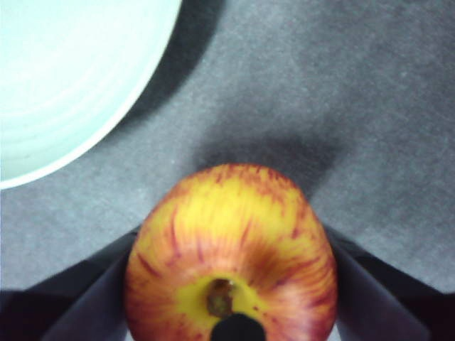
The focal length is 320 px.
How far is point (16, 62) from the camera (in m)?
0.141
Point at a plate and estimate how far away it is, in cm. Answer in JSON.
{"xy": [79, 60], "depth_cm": 13.9}
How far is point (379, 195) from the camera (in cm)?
14.2
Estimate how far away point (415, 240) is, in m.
0.145
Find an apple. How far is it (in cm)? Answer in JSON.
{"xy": [234, 241], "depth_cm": 8.3}
